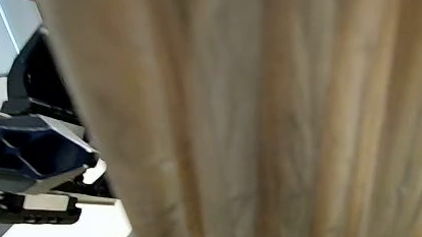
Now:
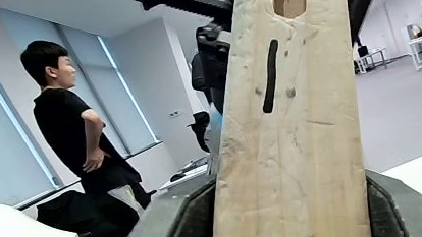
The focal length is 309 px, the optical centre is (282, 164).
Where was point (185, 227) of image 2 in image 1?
on the gripper
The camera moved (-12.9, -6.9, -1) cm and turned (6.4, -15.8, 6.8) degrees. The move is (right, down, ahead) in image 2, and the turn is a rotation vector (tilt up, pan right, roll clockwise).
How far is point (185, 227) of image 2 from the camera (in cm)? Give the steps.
Same point in image 1: it moves with the camera, so can't triangulate
Depth by eye ≈ 6.3 cm
